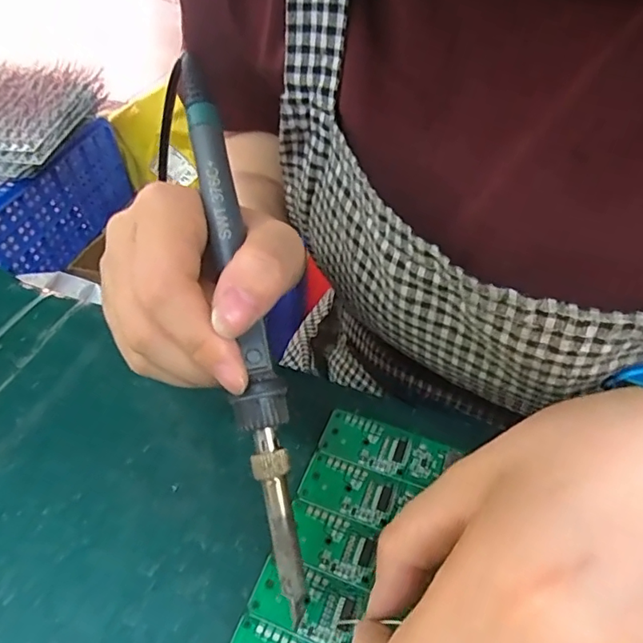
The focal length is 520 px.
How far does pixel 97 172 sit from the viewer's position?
1109mm

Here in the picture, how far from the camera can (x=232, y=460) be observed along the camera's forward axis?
0.233m

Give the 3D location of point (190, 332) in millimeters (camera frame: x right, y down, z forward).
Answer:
(-41, 3, 163)

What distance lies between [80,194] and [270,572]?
1062 millimetres

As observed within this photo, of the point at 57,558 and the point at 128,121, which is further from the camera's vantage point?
the point at 128,121

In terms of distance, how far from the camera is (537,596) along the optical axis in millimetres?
113

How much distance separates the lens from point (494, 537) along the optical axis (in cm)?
12.6

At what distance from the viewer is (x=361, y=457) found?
21.8 centimetres

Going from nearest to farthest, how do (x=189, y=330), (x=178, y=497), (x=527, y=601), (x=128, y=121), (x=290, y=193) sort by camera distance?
(x=527, y=601), (x=189, y=330), (x=178, y=497), (x=290, y=193), (x=128, y=121)

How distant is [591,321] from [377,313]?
0.288ft

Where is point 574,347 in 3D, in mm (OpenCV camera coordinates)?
(76, 8, 156)

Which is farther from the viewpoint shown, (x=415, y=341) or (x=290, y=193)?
(x=290, y=193)

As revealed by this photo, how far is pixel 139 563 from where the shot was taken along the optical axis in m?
0.205

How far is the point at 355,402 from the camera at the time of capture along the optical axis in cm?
24.9

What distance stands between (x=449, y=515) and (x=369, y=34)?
0.167m

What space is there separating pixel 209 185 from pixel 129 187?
1.096 m

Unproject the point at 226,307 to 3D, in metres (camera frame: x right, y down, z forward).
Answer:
(-0.030, -0.004, 0.164)

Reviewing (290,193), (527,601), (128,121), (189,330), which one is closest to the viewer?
(527,601)

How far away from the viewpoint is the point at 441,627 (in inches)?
4.76

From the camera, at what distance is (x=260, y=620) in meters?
0.180

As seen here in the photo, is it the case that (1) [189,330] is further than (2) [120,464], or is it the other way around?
(2) [120,464]

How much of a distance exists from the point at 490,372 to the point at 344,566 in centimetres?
8.9

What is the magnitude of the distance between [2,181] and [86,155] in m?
0.192
